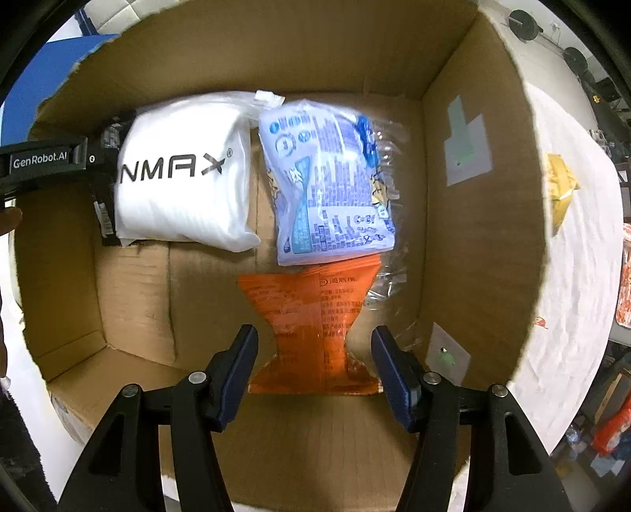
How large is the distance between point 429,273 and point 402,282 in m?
0.021

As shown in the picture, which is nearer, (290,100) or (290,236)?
(290,236)

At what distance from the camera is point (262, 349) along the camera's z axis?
177mm

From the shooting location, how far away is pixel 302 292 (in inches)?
5.08

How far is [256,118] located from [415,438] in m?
0.223

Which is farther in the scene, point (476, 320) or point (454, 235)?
point (454, 235)

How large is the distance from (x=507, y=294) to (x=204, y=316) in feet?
0.640

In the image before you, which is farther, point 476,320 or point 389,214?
point 389,214

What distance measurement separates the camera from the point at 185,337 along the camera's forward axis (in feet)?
0.599

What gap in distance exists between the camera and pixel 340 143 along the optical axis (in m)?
0.113

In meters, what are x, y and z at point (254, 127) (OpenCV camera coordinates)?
(-0.034, -0.084, 0.124)

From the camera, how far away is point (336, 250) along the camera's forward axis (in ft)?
0.399

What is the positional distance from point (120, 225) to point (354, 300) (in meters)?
0.157

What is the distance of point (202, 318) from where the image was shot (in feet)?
0.586

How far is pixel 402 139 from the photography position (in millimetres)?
145

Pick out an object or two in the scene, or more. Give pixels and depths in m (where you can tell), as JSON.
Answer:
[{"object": "yellow packet", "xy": [560, 189]}, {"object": "cardboard box", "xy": [473, 220], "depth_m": 0.095}, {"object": "white NMAX bag", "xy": [181, 169], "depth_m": 0.111}, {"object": "orange packet", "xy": [312, 327], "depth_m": 0.120}, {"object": "blue-white packet", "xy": [331, 189], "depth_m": 0.115}]

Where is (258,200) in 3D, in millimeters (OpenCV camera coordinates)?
(-37, -47, 161)

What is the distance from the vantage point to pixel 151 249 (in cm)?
17.5
